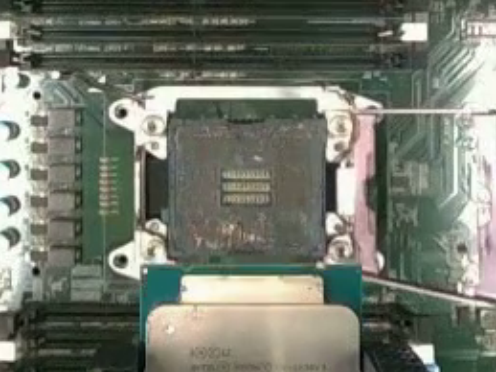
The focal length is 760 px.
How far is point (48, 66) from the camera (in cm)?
28.6
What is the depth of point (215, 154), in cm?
28.4
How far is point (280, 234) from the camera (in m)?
0.283
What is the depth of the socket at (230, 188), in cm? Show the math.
Physical span: about 5.7 cm
Opposite edges: (171, 188), (324, 188)
Span in pixels = 324 - 171 = 153 px
Distance = focal length * physical span / span in pixels = 760 * 5.7 / 153 = 28.3 cm
